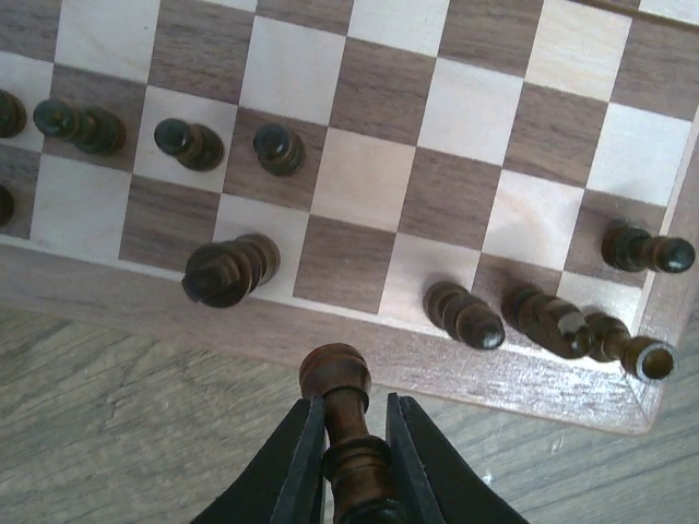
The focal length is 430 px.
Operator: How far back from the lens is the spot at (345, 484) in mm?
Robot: In this image, the depth of the spot at (345, 484) is roughly 78 millimeters.
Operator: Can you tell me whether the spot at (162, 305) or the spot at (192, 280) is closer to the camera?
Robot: Comparing the spot at (162, 305) and the spot at (192, 280), the smaller distance from the camera belongs to the spot at (192, 280).
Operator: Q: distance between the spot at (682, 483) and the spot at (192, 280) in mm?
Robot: A string stretched from the spot at (682, 483) to the spot at (192, 280) would measure 226 millimeters.
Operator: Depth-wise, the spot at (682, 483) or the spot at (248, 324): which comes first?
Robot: For the spot at (682, 483) versus the spot at (248, 324), closer to the camera is the spot at (248, 324).
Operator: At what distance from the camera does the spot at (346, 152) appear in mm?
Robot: Measured from the camera, the spot at (346, 152) is 145 millimeters away.
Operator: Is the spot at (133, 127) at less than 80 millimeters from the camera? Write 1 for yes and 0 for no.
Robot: 0
